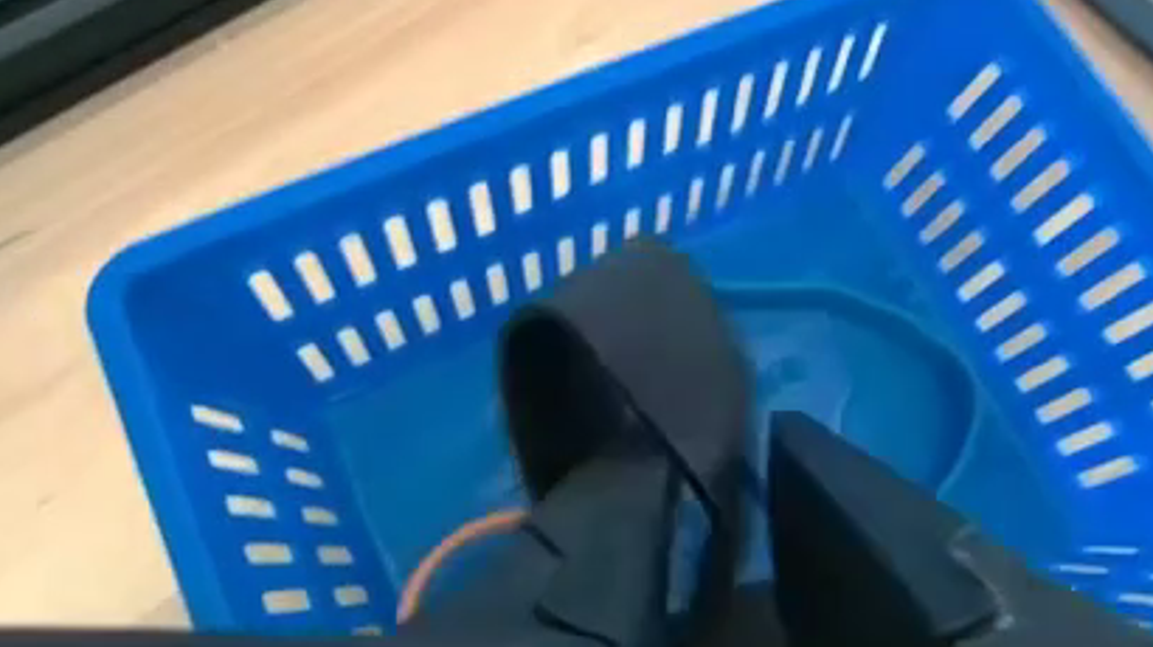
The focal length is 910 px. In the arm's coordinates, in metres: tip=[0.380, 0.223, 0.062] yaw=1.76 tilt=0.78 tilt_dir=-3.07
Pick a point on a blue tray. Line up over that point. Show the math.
Blue tray: pixel (994, 299)
Where the gripper would land: (644, 544)
Offset right in the image ≈ 0.068 m
Offset up in the image ≈ 0.045 m
Image right, in the arm's axes = (cos(yaw), sin(yaw)) = (cos(1.76), sin(1.76)) = (-0.188, 0.982)
Image up, in the arm's axes = (-sin(yaw), cos(yaw)) = (-0.982, -0.188)
Move = offset right · image right + offset up · image up = 0.068 · (-0.188, 0.982) + 0.045 · (-0.982, -0.188) = (-0.057, 0.058) m
Goal = tip + move = (0.380, 0.223) + (-0.057, 0.058) = (0.323, 0.281) m
Distance to move = √((-0.057)² + 0.058²) = 0.081 m
Lined up already (within 0.02 m)? 0.081 ≥ 0.02, so no
